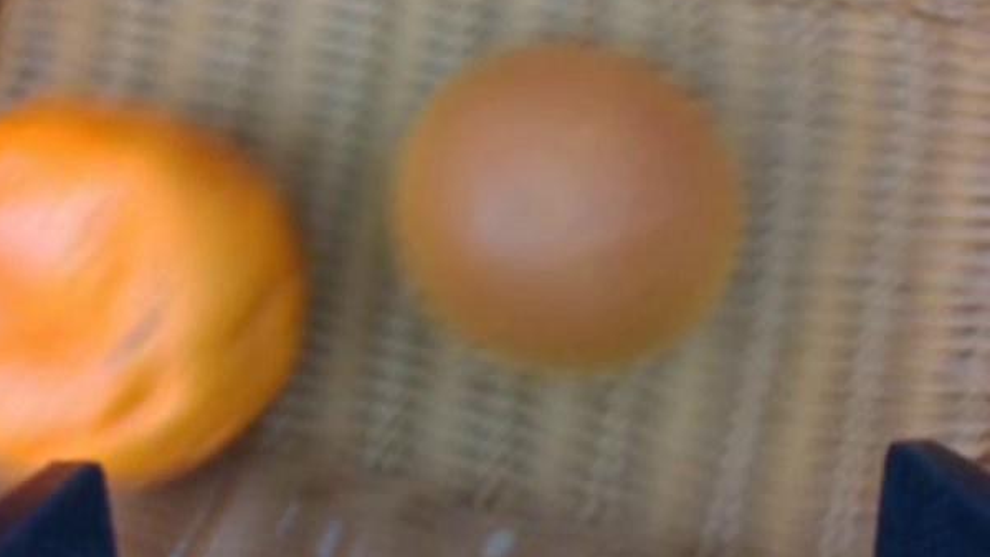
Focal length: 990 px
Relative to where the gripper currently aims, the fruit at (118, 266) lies 2 inches left and 0 inches up.
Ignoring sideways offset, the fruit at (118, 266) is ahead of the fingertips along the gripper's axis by 2 inches.
